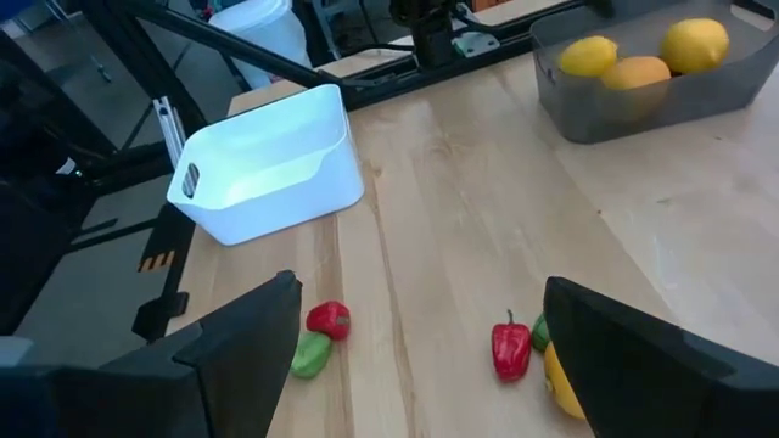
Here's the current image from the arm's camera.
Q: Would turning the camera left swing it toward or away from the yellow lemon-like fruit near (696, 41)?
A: away from
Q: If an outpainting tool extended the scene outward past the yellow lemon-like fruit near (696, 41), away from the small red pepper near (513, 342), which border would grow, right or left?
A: right
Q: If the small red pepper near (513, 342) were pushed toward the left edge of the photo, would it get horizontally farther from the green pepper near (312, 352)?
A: no
